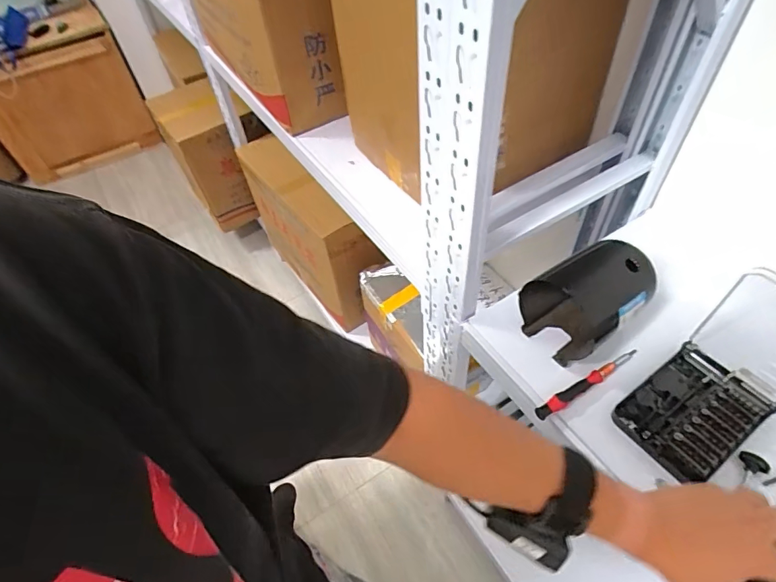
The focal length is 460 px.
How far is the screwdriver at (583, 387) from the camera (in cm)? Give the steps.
Edges: (537, 416), (636, 350)
Real size across the view ≈ 14.8 cm
Apparent size = √((636 - 537)² + (416 - 350)²) = 119 px
Depth = focal length · real size / apparent size = 460 · 14.8 / 119 = 57.2 cm
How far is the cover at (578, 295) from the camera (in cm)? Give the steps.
Edges: (529, 337), (631, 244)
Real size across the view ≈ 18.0 cm
Apparent size = √((631 - 529)² + (337 - 244)²) = 138 px
Depth = focal length · real size / apparent size = 460 · 18.0 / 138 = 60.0 cm
